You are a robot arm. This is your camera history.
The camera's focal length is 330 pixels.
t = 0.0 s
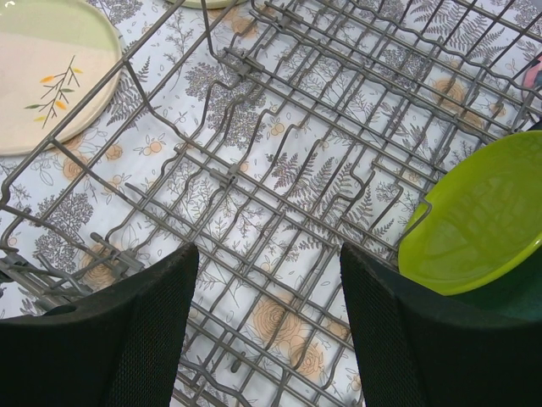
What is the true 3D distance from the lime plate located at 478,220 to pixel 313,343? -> About 0.174m.
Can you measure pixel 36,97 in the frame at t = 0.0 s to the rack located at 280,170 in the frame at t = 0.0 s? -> Around 0.271m, point to point.
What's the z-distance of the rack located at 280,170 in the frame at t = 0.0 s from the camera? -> Maybe 0.342m.
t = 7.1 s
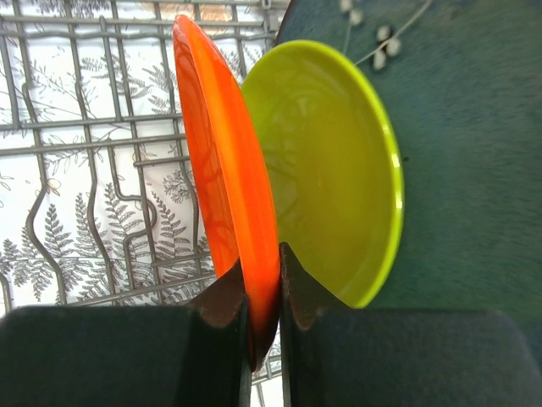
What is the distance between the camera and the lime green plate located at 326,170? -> It's roughly 0.165m from the lens.
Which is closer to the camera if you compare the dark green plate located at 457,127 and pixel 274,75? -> Closer: the dark green plate located at 457,127
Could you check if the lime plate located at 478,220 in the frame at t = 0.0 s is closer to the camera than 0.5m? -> Yes.
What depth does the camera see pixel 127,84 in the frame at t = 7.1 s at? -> Approximately 0.230m.
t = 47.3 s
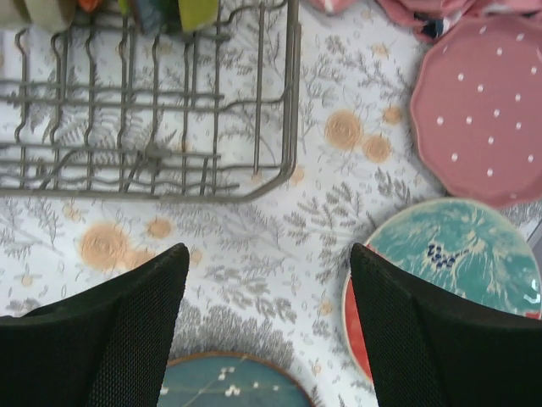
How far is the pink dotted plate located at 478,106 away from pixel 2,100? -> About 0.466m, straight-line.
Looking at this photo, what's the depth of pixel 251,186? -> Roughly 0.334m.
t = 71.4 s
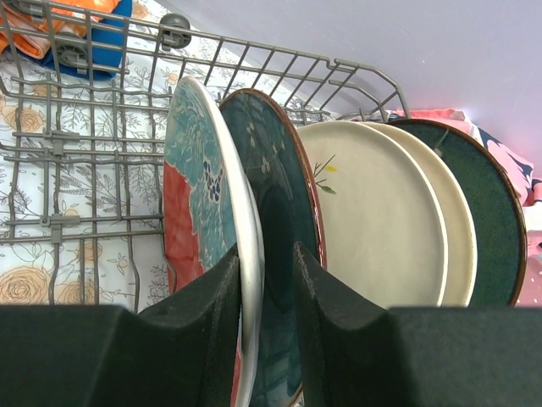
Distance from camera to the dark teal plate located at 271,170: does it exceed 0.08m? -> Yes.
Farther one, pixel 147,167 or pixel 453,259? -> Pixel 147,167 is farther.
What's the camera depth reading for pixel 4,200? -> 0.280m or so.
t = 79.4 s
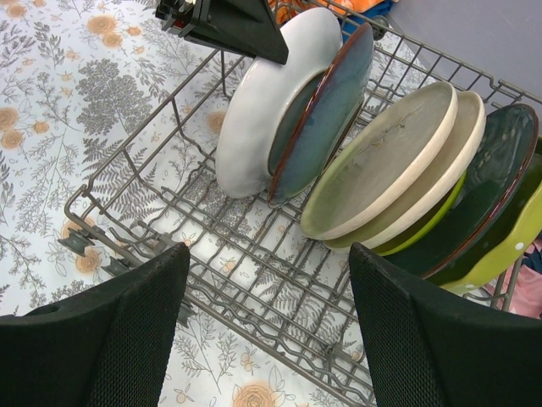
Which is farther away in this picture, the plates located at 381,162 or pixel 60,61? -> Pixel 60,61, I'd say.
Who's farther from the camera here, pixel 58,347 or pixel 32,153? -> It's pixel 32,153.
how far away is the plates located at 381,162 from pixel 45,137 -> The distance is about 0.444m.
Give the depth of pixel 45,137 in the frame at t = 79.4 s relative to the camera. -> It's roughly 0.456m from the lens.
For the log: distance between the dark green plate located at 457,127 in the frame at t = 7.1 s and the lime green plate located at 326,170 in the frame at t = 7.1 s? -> The distance is about 0.060m.
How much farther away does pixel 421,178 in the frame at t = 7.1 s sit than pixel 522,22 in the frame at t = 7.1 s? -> By about 0.047m.
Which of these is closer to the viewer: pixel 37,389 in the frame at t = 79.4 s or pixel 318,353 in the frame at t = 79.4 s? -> Pixel 37,389 in the frame at t = 79.4 s.
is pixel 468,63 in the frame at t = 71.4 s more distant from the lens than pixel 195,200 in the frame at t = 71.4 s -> Yes.
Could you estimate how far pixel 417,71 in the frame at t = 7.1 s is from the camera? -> I'd say 0.138m.
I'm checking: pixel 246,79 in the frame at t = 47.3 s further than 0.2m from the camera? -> Yes.
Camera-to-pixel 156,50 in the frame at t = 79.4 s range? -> Estimated at 0.535m.
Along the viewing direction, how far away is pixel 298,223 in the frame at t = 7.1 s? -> It's about 0.194m away.
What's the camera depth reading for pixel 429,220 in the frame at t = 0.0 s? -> Its depth is about 0.308m.
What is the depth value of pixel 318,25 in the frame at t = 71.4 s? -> Roughly 0.416m.
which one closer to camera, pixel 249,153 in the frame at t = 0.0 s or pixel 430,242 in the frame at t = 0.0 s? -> That would be pixel 430,242 in the frame at t = 0.0 s.
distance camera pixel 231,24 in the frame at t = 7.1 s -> Estimated at 0.255m.
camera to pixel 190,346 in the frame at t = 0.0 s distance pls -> It's roughly 0.287m from the lens.
